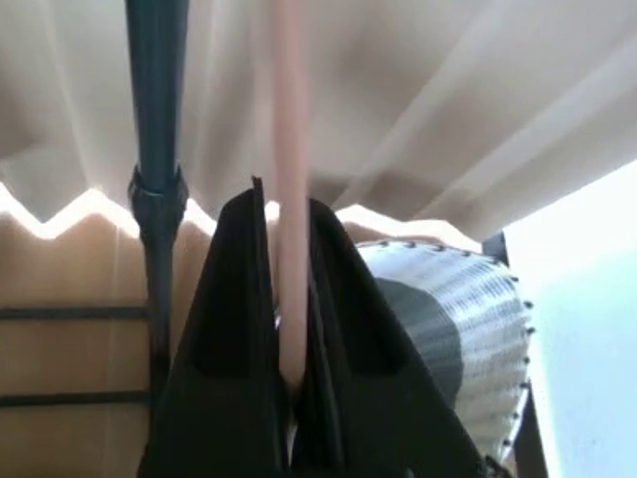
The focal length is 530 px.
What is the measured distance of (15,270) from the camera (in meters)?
0.88

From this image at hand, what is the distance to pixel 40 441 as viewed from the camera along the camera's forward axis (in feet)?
2.68

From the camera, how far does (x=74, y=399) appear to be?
853 mm

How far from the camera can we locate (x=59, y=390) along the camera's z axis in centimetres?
84.8

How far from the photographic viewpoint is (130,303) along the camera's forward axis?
0.93 metres

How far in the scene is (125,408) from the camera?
875 mm
